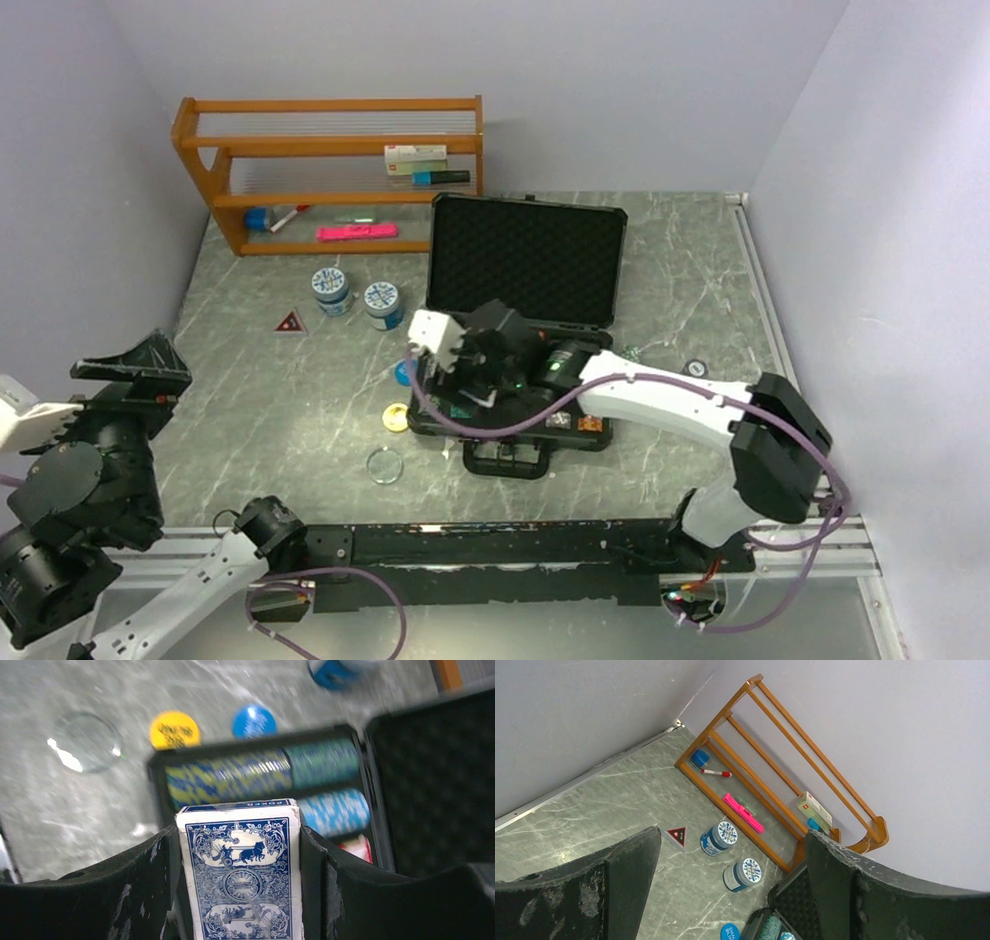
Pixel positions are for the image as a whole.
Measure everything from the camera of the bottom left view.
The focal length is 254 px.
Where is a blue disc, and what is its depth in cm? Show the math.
Pixel: (252, 720)
Edges: (232, 723), (274, 717)
Apparent span = sqrt((274 - 232)**2 + (723 - 717)**2) = 42 px
True span ~ 4.9 cm
Depth = focal length * true span / apparent span = 254 * 4.9 / 42 = 29.6 cm
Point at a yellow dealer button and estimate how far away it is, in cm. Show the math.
Pixel: (174, 730)
Edges: (148, 732), (198, 726)
Apparent span = sqrt((198 - 148)**2 + (732 - 726)**2) = 50 px
True span ~ 5.1 cm
Depth = focal length * true span / apparent span = 254 * 5.1 / 50 = 25.9 cm
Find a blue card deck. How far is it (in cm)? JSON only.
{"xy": [239, 888], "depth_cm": 13.9}
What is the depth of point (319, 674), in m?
0.29
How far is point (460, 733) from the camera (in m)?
0.23
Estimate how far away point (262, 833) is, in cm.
13.1
